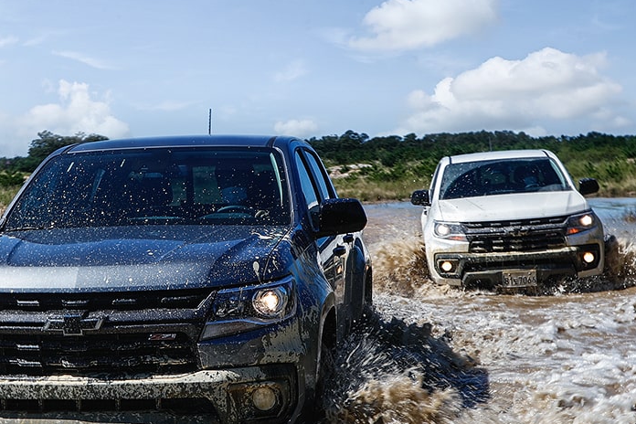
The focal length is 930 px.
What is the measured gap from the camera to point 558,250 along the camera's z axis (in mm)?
10286

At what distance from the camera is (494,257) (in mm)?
10353

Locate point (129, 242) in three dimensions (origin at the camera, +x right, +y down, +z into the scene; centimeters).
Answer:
(-84, 14, 407)

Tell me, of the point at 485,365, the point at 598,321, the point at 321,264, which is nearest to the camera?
the point at 321,264

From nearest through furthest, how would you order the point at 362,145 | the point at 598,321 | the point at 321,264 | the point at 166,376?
1. the point at 166,376
2. the point at 321,264
3. the point at 598,321
4. the point at 362,145

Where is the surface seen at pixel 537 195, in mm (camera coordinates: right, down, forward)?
(2544, -191, 11090)

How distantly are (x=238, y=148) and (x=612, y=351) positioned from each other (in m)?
3.83

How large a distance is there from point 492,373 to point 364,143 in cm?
6315

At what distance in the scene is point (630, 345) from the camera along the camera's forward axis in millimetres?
7758

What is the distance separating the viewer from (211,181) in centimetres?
502

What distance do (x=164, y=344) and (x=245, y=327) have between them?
33 cm

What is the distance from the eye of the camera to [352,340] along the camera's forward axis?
5.80m

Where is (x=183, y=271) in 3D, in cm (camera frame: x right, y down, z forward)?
(-55, 24, 373)

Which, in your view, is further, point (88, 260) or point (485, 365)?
point (485, 365)

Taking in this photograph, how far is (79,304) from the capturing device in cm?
367

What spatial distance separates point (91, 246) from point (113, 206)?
886 millimetres

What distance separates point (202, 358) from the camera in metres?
3.67

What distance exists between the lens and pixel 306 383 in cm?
394

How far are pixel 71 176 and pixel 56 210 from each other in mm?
342

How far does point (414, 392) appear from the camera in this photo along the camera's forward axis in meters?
4.68

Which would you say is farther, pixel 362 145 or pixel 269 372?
pixel 362 145

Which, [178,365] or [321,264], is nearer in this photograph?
[178,365]

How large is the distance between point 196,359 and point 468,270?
7133 mm
